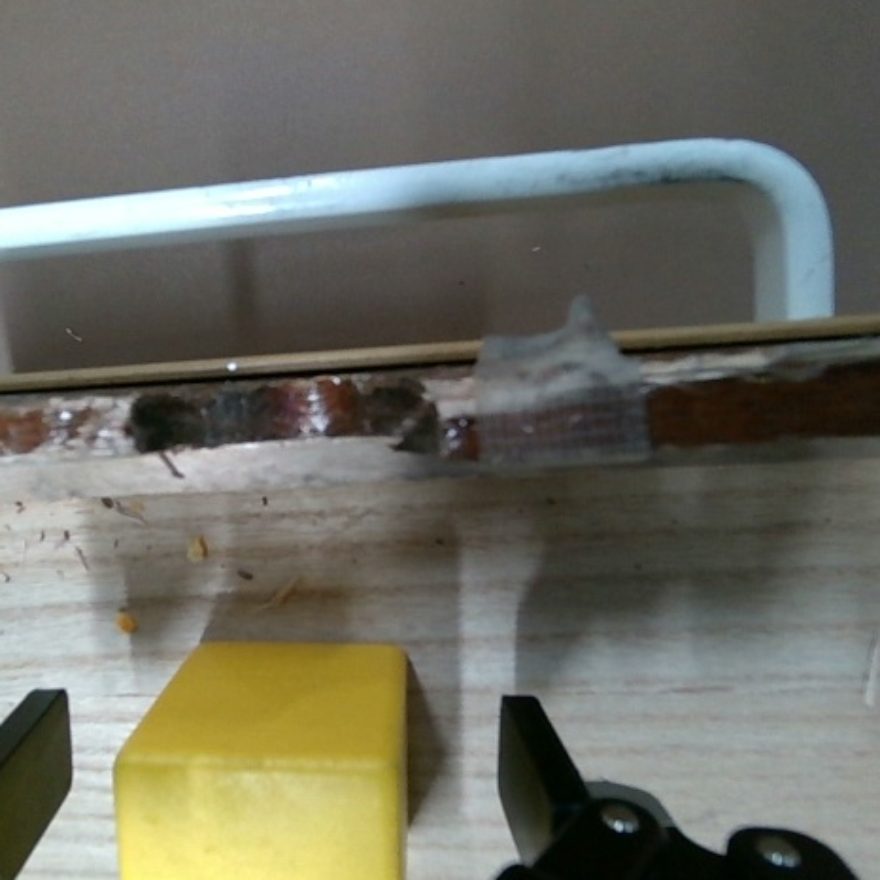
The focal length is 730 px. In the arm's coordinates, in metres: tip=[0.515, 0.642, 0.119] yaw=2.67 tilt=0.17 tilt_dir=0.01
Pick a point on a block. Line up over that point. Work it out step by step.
Block: pixel (269, 754)
Where the gripper would land: (292, 712)
Gap right in the image ~ 0.004 m
Gap up in the image ~ 0.014 m (measured parallel to the ground, though from here the point appears below the landing spot)
Image right, in the arm's axes = (cos(yaw), sin(yaw)) = (cos(2.67), sin(2.67)) = (-0.891, 0.454)
Image up, in the arm's axes = (-sin(yaw), cos(yaw)) = (-0.454, -0.891)
Move = gap right * image right + gap up * image up = 0.004 * (-0.891, 0.454) + 0.014 * (-0.454, -0.891) = (-0.010, -0.011) m
New position = tip + move = (0.515, 0.642) + (-0.010, -0.011) = (0.505, 0.631) m
Length of the move = sqrt((-0.010)**2 + (-0.011)**2) = 0.015 m
Already lined up (within 0.02 m)? 0.015 < 0.02, so yes
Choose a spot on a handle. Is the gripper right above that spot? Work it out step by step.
Handle: pixel (337, 187)
Where the gripper would land: (292, 712)
Gap right in the image ~ 0.013 m
Gap up in the image ~ 0.110 m
Image right, in the arm's axes = (cos(yaw), sin(yaw)) = (cos(2.67), sin(2.67)) = (-0.891, 0.454)
Image up, in the arm's axes = (-sin(yaw), cos(yaw)) = (-0.454, -0.891)
Move = gap right * image right + gap up * image up = 0.013 * (-0.891, 0.454) + 0.110 * (-0.454, -0.891) = (-0.062, -0.092) m
New position = tip + move = (0.515, 0.642) + (-0.062, -0.092) = (0.453, 0.550) m
Length of the move = sqrt((-0.062)**2 + (-0.092)**2) = 0.111 m
Lined up (within 0.02 m)? 0.111 >= 0.02, so no
